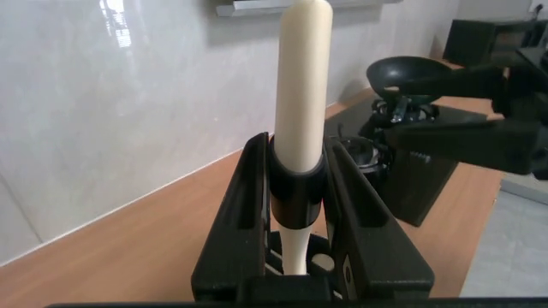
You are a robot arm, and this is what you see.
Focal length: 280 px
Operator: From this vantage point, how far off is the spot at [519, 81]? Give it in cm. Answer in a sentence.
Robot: From the viewpoint of this photo, the spot at [519, 81] is 19.8 cm away.
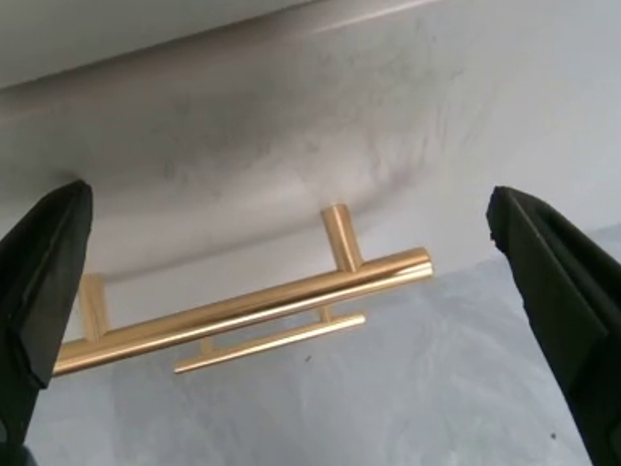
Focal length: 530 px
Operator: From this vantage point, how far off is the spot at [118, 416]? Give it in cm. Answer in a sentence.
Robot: From the viewpoint of this photo, the spot at [118, 416] is 60.5 cm away.
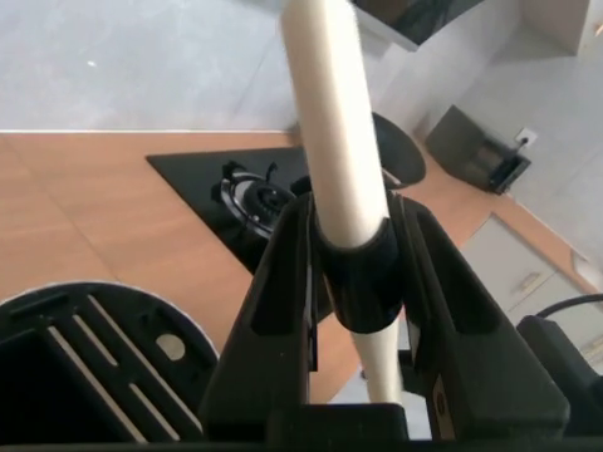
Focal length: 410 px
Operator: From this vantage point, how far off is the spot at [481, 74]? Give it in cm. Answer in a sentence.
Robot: From the viewpoint of this photo, the spot at [481, 74] is 150.7 cm away.
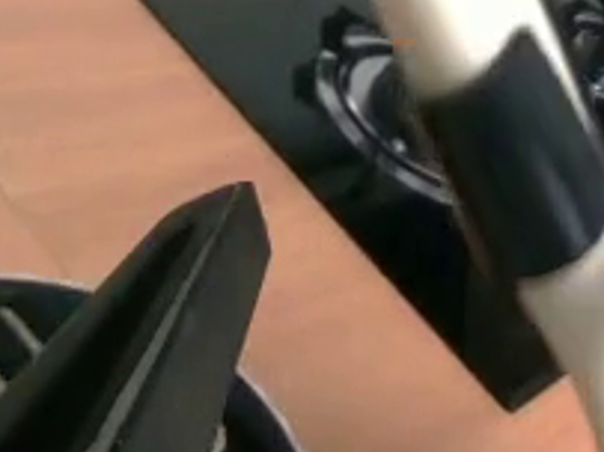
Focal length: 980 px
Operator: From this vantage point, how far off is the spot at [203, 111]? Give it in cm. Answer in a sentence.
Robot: From the viewpoint of this photo, the spot at [203, 111] is 62.3 cm away.
